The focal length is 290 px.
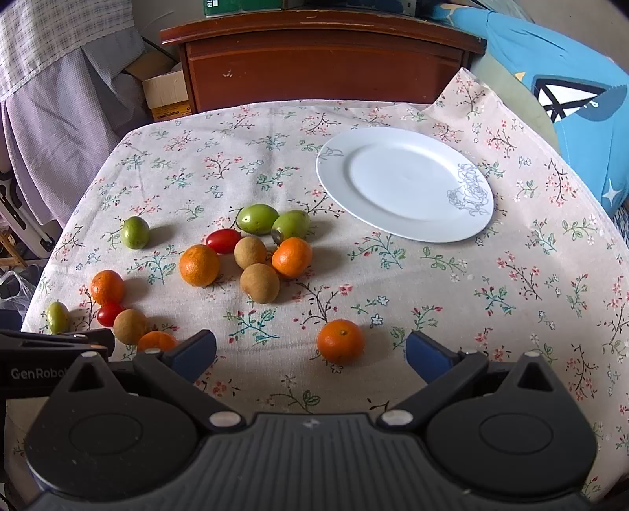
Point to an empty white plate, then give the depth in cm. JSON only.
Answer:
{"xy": [404, 185], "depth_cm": 30.1}

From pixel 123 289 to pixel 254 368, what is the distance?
133 mm

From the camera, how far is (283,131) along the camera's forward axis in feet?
1.226

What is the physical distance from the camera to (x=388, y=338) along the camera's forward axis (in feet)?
0.655

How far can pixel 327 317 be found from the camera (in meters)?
0.211

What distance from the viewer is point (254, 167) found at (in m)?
0.317

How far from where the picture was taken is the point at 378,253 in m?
0.248

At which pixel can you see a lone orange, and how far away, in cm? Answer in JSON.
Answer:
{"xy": [340, 341], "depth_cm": 17.4}

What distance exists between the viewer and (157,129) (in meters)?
0.392

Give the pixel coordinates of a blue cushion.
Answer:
[581, 118]

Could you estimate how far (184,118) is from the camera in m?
0.405

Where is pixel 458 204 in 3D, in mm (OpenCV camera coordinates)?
(159, -65, 284)

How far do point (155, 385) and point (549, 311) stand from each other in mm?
303

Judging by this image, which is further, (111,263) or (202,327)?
(111,263)

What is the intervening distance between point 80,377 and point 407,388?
0.181m

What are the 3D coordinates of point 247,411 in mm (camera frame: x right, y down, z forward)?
(-40, 93, 166)

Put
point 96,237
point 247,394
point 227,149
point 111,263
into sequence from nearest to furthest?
point 247,394, point 111,263, point 96,237, point 227,149

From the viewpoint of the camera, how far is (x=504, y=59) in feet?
0.871

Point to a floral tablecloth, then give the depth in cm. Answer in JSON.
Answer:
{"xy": [510, 283], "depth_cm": 22.7}

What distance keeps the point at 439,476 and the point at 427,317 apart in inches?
7.22

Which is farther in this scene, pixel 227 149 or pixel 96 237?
pixel 227 149

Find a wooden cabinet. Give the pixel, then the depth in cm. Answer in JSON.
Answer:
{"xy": [322, 59], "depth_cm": 35.5}
